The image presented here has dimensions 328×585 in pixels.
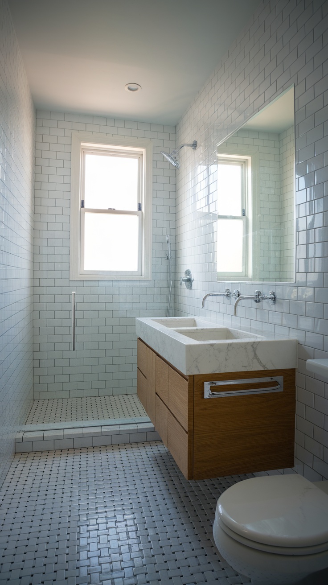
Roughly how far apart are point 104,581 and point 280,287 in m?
1.57

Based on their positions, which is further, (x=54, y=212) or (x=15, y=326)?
(x=54, y=212)

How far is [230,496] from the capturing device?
4.36ft

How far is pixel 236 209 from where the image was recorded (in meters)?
2.50

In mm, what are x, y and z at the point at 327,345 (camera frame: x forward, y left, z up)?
(1663, -736, -239)

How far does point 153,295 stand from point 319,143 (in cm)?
253

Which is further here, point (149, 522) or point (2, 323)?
point (2, 323)

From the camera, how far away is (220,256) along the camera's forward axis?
2.79 meters

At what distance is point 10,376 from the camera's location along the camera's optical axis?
8.53ft

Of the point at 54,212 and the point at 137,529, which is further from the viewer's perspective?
the point at 54,212

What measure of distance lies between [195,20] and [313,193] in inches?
61.5

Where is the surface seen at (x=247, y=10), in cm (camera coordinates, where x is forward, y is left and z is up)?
(230, -52, 175)

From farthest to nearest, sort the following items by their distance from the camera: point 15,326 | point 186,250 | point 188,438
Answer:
point 186,250, point 15,326, point 188,438

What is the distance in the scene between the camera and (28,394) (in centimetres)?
343

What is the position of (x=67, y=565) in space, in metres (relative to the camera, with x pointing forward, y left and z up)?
(1.60, 0.42, -1.18)

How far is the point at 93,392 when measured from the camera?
3.78 meters

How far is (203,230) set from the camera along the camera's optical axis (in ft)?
10.4

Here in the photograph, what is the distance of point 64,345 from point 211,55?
2.87m

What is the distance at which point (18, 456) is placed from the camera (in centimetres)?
269

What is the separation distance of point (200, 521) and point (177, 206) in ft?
9.78

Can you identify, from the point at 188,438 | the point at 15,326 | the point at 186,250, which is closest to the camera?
the point at 188,438

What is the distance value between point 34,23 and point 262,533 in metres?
3.11

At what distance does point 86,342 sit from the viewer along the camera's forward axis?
12.4ft
